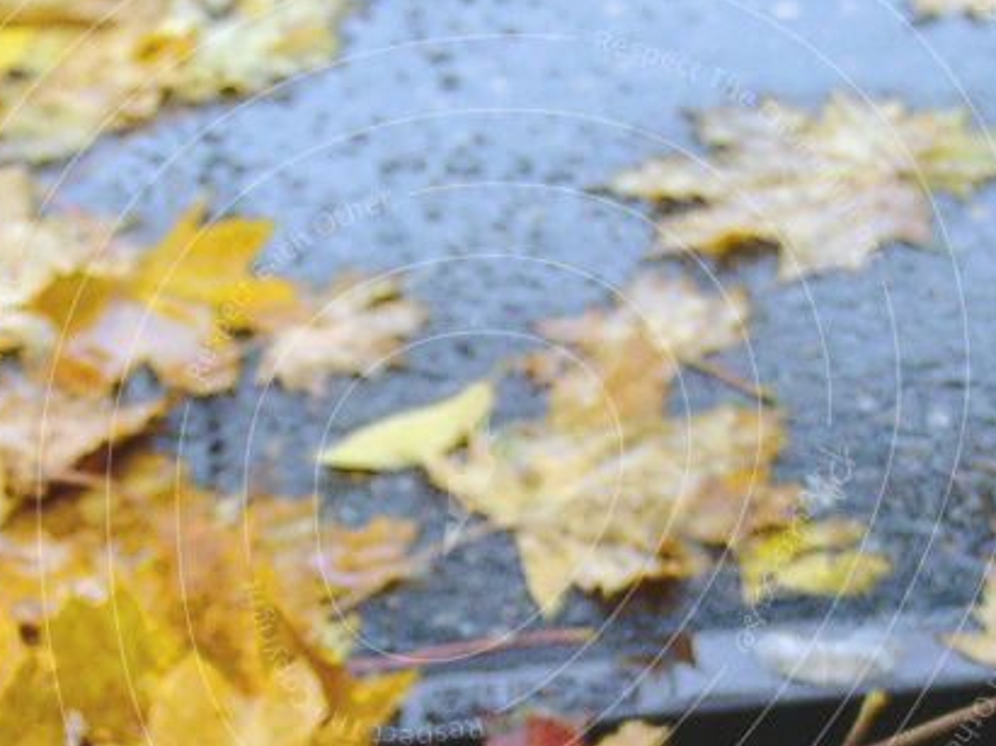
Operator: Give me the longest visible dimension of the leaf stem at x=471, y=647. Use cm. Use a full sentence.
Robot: The span of the leaf stem at x=471, y=647 along its longest direction is 8.6cm.
